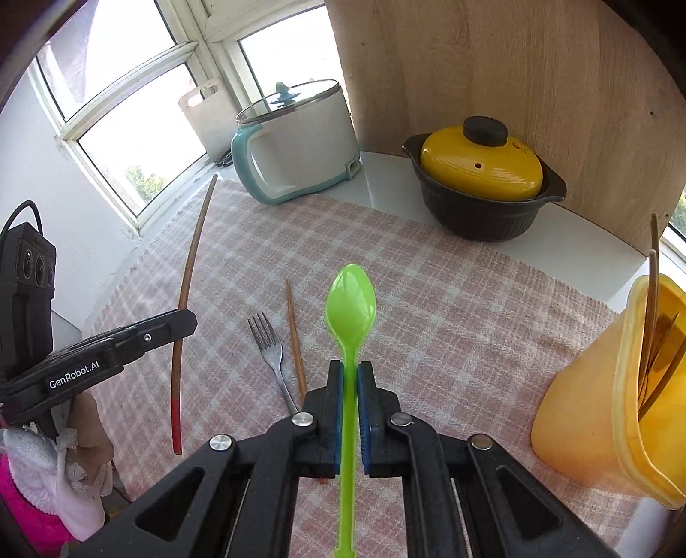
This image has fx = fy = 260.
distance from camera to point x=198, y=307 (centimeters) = 32.4
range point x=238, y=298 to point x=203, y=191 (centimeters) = 37.8
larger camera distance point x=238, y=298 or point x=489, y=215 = point x=238, y=298
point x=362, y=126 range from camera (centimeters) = 39.2
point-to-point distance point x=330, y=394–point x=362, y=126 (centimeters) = 45.2
